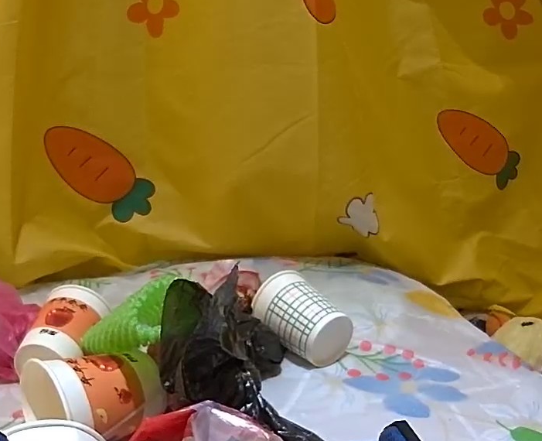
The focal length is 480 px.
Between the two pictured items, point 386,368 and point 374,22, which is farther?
point 374,22

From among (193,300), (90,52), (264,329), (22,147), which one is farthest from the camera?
(90,52)

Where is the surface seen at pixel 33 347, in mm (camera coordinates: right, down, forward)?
(-174, 90, 306)

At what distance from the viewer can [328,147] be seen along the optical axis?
0.550 m

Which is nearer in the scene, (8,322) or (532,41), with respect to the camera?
(8,322)

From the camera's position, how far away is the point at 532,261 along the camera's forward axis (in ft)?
2.347

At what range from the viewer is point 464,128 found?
2.203 ft

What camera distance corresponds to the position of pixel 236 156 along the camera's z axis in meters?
0.561

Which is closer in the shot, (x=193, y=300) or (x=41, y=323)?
(x=193, y=300)

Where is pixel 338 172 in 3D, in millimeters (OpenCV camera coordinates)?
(81, -58, 564)

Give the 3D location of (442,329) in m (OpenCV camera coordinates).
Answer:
(0.186, 0.108, 0.471)

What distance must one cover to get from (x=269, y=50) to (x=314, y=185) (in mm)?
167

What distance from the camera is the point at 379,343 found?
0.435 metres

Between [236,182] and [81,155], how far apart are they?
0.202m

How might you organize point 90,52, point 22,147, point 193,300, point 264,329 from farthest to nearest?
point 90,52, point 22,147, point 264,329, point 193,300

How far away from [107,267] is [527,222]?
0.663m

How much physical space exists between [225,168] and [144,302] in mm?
336

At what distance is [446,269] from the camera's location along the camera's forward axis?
0.695 metres

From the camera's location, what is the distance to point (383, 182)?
62.5 centimetres

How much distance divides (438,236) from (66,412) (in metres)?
0.597

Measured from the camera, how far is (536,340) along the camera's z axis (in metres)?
0.524

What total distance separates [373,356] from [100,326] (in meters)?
0.249

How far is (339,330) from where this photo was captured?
39.7 centimetres
